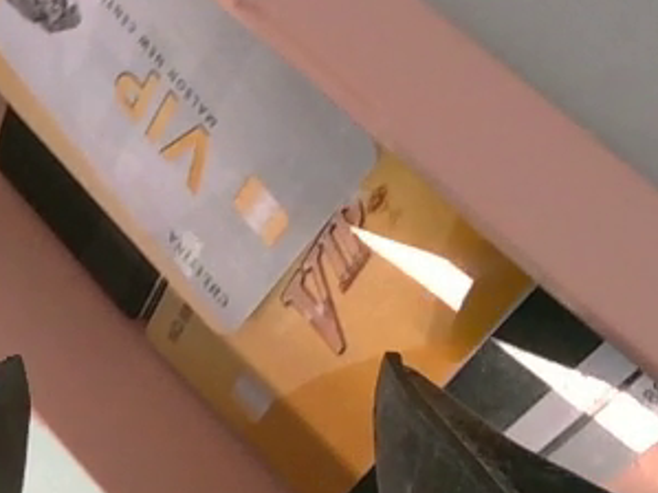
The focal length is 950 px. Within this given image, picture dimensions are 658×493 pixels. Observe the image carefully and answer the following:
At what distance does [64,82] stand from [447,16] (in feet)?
0.25

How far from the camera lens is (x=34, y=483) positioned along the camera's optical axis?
0.903ft

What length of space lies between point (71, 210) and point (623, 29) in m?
0.12

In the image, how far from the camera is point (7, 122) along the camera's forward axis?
20.3cm

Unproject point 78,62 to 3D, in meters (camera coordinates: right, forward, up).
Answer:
(-0.049, 0.180, 0.036)

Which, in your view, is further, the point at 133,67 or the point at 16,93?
the point at 16,93

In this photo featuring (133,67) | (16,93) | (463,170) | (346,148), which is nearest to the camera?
(463,170)

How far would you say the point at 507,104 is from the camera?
13.6cm

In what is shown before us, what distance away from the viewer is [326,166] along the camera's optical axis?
0.15m

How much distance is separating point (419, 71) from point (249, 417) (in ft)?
0.29

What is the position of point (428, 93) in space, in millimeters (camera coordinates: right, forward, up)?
(12, 127, 20)

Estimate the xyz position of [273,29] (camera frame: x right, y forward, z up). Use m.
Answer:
(-0.007, 0.120, 0.027)

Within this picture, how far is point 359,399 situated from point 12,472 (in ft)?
0.21

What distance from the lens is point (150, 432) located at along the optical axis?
18.6cm

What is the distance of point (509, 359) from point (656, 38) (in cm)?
5.2

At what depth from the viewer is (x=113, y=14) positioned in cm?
17.1

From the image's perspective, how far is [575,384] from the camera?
0.15m

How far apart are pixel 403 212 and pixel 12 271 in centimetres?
9.2

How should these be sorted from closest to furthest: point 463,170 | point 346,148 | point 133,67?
point 463,170 < point 346,148 < point 133,67

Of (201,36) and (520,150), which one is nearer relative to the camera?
(520,150)

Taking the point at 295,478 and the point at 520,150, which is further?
the point at 295,478

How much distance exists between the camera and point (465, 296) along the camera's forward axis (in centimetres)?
15.3

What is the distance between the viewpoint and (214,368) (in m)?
0.19
